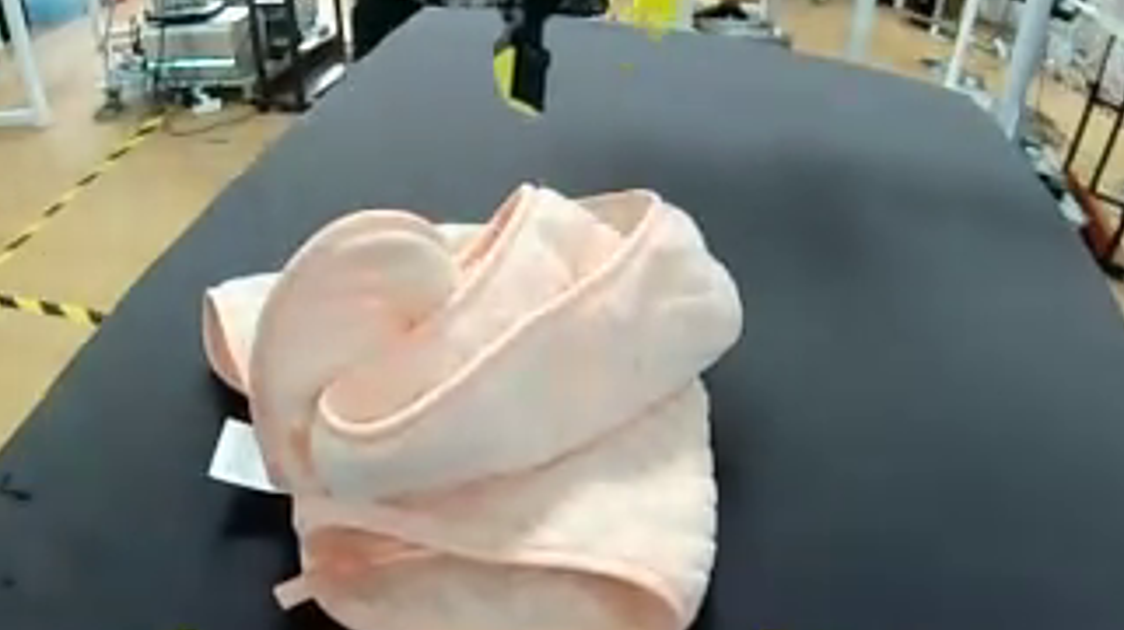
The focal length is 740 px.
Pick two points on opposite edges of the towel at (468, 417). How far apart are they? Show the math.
Actual size ≈ 16.9 cm
Opposite edges: (249, 406), (707, 430)
Size in the image = √((707 - 249)² + (430 - 406)²) = 459 px
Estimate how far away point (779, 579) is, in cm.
27.8
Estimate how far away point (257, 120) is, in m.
2.347
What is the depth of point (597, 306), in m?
0.244
